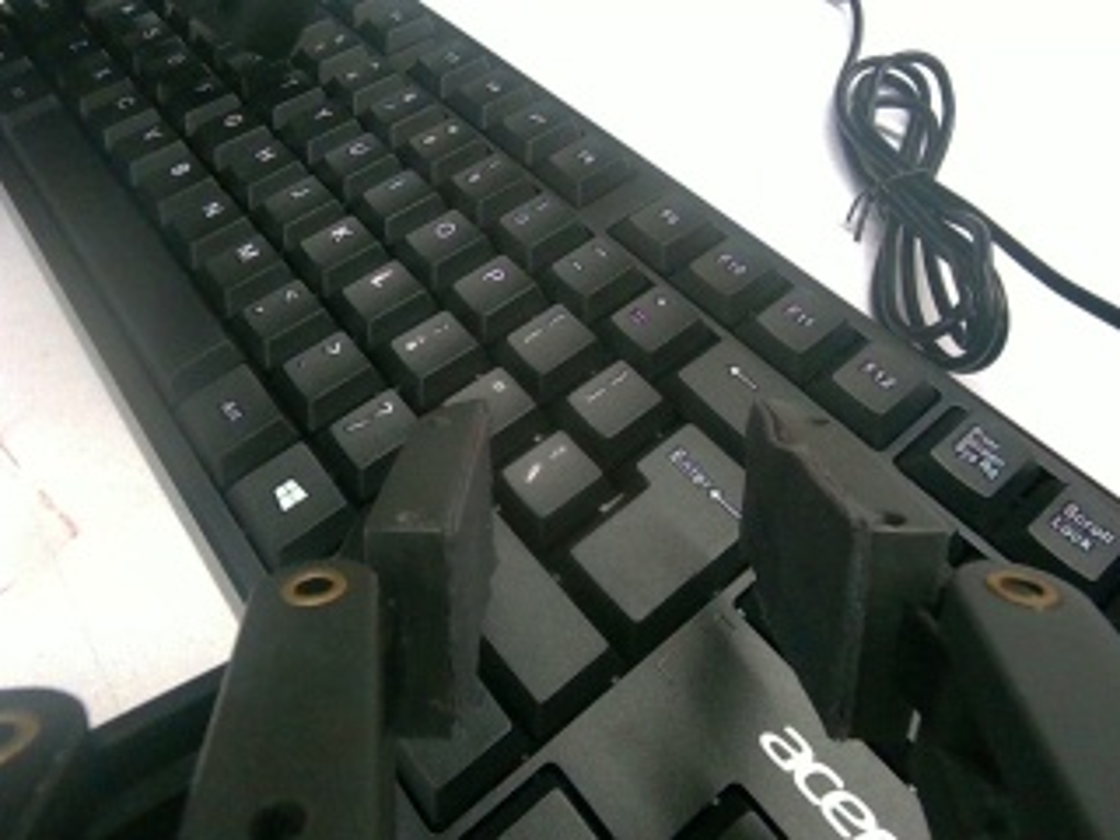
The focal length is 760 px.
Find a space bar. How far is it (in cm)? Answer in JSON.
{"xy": [173, 330], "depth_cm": 15.9}
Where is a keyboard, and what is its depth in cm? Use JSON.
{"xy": [355, 236], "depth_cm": 16.9}
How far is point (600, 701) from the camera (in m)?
0.116
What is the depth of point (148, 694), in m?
0.135
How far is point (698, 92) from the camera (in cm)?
23.3
